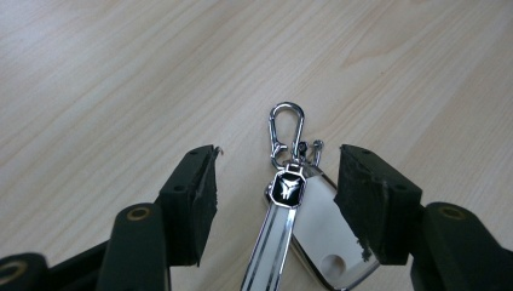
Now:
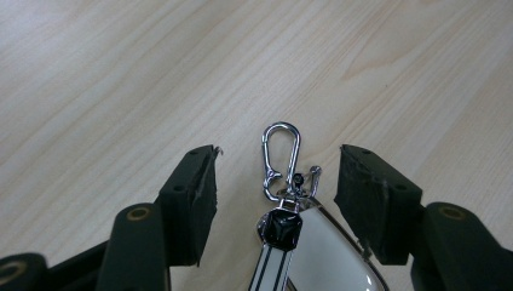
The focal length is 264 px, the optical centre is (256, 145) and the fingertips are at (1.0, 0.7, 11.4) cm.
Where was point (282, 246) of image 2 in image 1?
[288, 202]
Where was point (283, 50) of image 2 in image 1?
[288, 41]
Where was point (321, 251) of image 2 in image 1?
[324, 213]
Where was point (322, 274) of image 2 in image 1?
[325, 233]
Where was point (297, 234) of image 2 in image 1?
[301, 193]
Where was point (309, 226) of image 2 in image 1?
[312, 191]
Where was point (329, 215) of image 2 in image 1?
[331, 182]
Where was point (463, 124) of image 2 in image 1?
[454, 107]
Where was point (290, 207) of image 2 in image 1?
[295, 171]
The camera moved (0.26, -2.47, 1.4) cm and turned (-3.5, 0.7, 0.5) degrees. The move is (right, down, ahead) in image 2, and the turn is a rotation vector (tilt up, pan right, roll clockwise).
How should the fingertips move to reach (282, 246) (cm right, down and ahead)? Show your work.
Match in image 1: (288, 202)
Lens distortion: small
Without the rotation = (288, 202) rotated by (3.5, -0.7, -0.5) degrees = (285, 185)
Shift in y = 185 - 246 = -61 px
Pixels from centre = 185 - 145 = 40 px
Depth = (focal length * move down - pixels from centre * move ahead) / shift = (264 * (-2.47) - 40 * 1.4) / (-61) = (-652.08 - 56) / (-61) = -708.08 / (-61) = 11.6 cm
Right of the camera = (x - centre x) * depth / focal length = (282 - 256) * 11.6 / 264 = 1.1 cm
Down from the camera = (y - centre y) * depth / focal length = (246 - 145) * 11.6 / 264 = 4.4 cm
From the fingertips = (right, down, depth) - fingertips = (1.1, 4.4, 11.6) - (1.0, 0.7, 11.4) = (0.1, 3.7, 0.2) cm
Between the fingers? no
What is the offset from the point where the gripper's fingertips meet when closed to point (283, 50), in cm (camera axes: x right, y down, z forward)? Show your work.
Match in image 1: (288, 41)
Lens distortion: small
Without the rotation = (288, 41) rotated by (3.5, -0.7, -0.5) degrees = (285, 22)
Shift in y = 22 - 50 = -28 px
Pixels from centre = 22 - 145 = -123 px
Depth = (focal length * move down - pixels from centre * move ahead) / shift = (264 * (-2.47) - (-123) * 1.4) / (-28) = (-652.08 - (-172.2)) / (-28) = -479.88 / (-28) = 17.1 cm
Right of the camera = (x - centre x) * depth / focal length = (283 - 256) * 17.1 / 264 = 1.7 cm
Down from the camera = (y - centre y) * depth / focal length = (50 - 145) * 17.1 / 264 = -6.2 cm
From the fingertips = (right, down, depth) - fingertips = (1.7, -6.2, 17.1) - (1.0, 0.7, 11.4) = (0.7, -6.9, 5.7) cm
Between the fingers? no
